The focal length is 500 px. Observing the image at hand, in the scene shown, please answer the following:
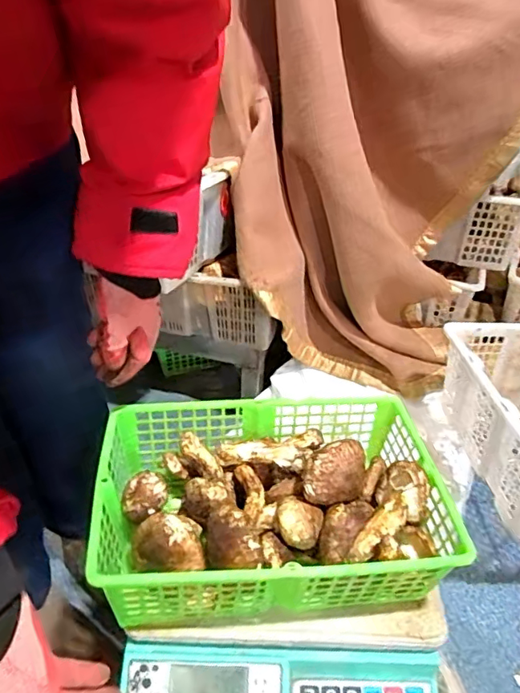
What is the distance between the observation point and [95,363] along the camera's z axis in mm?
543

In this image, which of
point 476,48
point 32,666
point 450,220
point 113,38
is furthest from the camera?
point 450,220

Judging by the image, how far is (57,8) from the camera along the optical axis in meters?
0.355

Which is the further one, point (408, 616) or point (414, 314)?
point (414, 314)

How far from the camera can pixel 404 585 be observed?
482mm

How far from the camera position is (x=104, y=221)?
0.419 metres

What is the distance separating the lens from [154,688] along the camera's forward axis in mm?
466

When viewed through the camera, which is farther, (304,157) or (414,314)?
(414,314)

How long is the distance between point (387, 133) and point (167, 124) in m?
0.702

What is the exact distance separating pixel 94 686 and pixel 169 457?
0.771 feet

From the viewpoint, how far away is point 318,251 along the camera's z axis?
0.935 m

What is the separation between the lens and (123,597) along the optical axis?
43.7 cm

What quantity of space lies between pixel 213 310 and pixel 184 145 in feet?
1.708

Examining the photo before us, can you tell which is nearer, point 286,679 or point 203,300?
point 286,679

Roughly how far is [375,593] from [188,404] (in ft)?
0.895

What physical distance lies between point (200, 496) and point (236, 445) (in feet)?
0.228

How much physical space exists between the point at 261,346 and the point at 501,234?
547 millimetres

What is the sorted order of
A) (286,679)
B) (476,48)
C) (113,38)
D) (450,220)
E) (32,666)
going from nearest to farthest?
1. (32,666)
2. (113,38)
3. (286,679)
4. (476,48)
5. (450,220)

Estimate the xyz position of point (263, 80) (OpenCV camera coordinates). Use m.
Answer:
(0.006, -0.461, 0.869)

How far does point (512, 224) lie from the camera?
100.1 centimetres

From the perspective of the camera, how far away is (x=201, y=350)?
1.006 metres

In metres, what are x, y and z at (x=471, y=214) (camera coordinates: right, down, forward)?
(0.434, -0.271, 1.030)

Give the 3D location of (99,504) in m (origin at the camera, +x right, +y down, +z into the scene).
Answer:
(-0.149, 0.146, 0.466)
